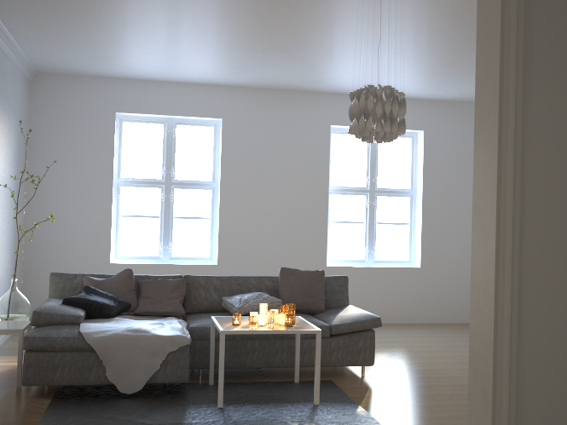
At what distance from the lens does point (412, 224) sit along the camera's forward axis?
9.55 meters

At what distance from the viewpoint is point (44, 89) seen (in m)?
8.54

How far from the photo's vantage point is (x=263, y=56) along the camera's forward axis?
284 inches

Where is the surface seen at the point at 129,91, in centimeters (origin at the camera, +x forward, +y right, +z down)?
(871, -175, -138)

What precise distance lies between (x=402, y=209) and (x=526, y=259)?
304 inches

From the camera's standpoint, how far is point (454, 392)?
218 inches

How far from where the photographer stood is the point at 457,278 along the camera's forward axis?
9417 millimetres

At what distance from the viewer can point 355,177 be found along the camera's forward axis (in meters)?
9.45

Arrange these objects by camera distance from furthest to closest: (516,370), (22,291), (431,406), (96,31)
(22,291), (96,31), (431,406), (516,370)

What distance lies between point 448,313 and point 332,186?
7.13 ft

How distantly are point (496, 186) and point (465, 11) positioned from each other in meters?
3.86

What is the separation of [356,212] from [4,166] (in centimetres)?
418

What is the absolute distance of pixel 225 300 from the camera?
635cm

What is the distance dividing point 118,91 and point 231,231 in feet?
6.71

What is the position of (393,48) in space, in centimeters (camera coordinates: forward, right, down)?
(667, 98, -146)

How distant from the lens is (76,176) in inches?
339

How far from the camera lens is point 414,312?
932 centimetres

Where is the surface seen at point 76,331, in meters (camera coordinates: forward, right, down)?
(5.26, -1.41, 0.81)

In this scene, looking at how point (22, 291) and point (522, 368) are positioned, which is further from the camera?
point (22, 291)

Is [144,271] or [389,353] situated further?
[144,271]

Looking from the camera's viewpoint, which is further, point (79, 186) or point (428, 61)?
point (79, 186)

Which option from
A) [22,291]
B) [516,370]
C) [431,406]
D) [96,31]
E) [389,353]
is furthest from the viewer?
[22,291]

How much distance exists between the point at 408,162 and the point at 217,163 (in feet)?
7.98
